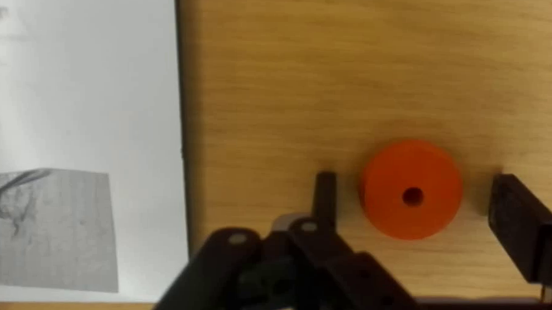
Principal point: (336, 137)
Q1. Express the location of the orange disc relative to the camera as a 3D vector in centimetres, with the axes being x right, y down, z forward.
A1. (2.6, 1.4, 15.4)

